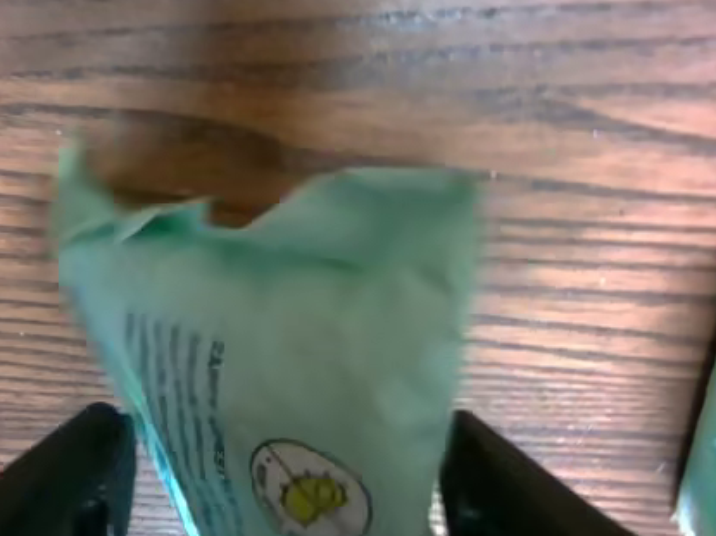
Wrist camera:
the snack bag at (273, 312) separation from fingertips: 0.024 metres.
